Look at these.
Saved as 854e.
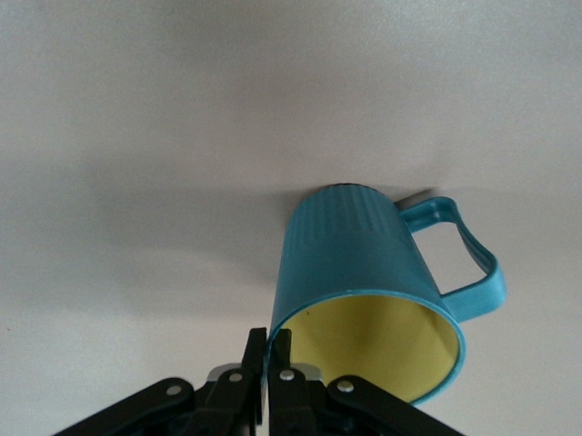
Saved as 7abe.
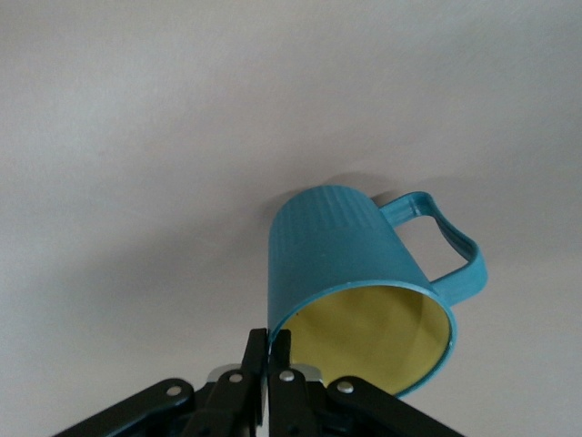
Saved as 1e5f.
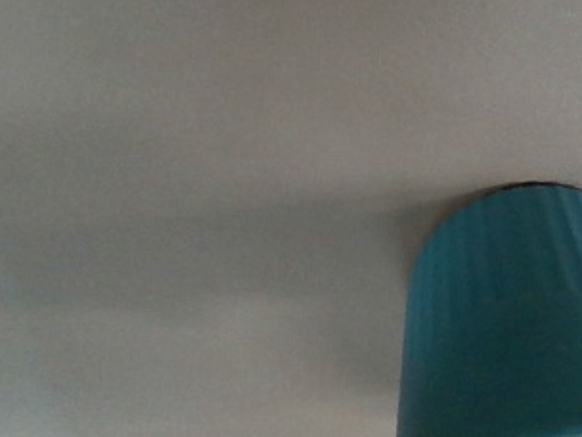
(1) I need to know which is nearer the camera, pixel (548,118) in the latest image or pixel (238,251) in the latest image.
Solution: Pixel (548,118) in the latest image.
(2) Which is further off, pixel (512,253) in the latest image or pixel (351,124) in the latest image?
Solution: Pixel (351,124) in the latest image.
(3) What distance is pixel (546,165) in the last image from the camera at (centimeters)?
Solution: About 19.9 cm.
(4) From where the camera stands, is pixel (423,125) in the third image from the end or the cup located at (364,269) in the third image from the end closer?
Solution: The cup located at (364,269) in the third image from the end.
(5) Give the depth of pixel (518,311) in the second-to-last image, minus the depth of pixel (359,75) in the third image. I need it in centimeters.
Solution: 7.1 cm.
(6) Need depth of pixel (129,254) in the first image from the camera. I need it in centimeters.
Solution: About 24.2 cm.
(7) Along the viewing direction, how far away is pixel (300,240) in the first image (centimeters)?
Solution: About 18.0 cm.
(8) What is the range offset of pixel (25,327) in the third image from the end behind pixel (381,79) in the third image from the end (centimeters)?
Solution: About 11.5 cm.
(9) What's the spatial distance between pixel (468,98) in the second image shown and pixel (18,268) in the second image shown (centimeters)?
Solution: About 38.0 cm.
